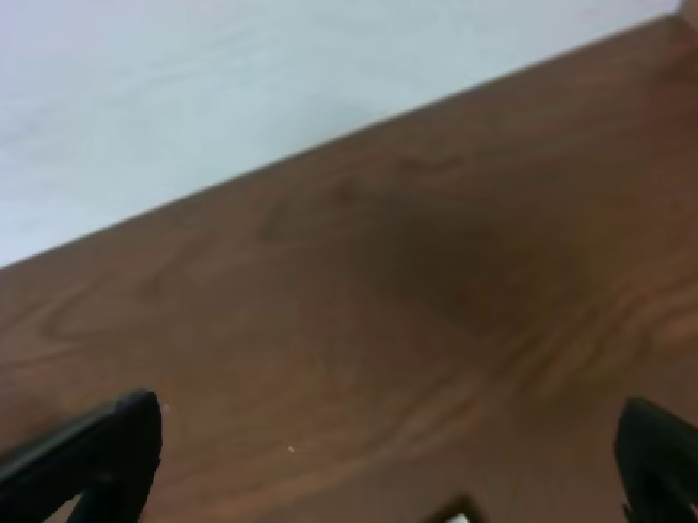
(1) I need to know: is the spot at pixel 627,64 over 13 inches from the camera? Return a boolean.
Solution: true
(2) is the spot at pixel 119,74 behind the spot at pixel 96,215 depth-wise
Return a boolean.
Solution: false
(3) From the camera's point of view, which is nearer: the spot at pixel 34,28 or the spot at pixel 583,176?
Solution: the spot at pixel 34,28
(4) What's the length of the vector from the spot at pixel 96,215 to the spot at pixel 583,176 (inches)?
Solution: 20.4 inches
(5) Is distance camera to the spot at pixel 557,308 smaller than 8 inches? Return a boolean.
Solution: false
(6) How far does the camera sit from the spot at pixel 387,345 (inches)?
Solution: 16.5 inches
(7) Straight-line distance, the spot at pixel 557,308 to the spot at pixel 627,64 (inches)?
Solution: 13.0 inches
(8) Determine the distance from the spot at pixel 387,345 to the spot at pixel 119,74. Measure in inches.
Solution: 12.8 inches
